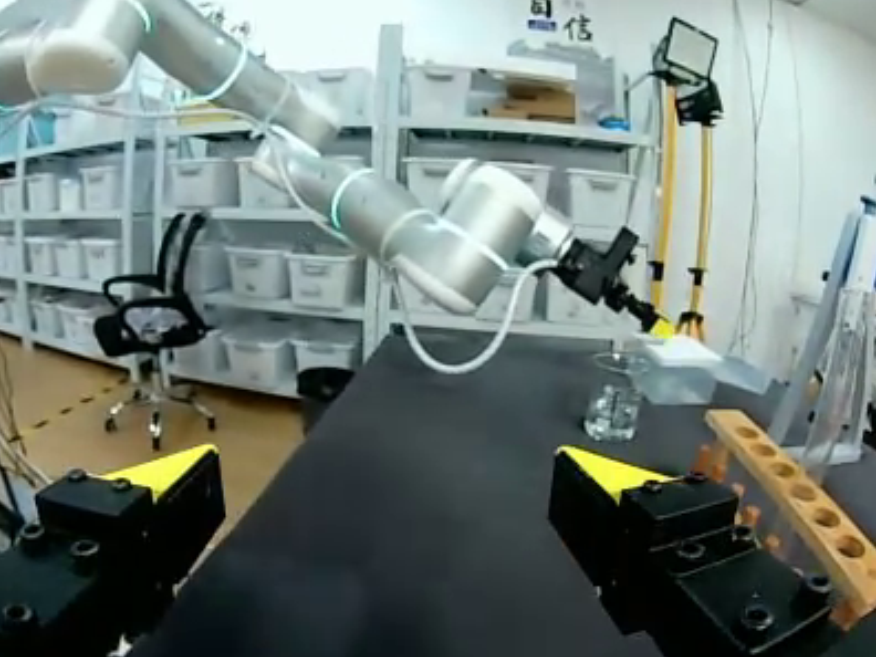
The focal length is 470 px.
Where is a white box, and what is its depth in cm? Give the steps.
Position in the image: (324, 279)
Edges: (290, 282), (359, 282)
Span in the image = 359 - 290 = 69 px
Physical span ≈ 29.9 cm
Depth = focal length * physical span / span in the image = 470 * 29.9 / 69 = 203.7 cm
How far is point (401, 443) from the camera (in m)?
0.44
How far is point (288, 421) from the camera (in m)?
2.07
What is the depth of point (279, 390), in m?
2.14
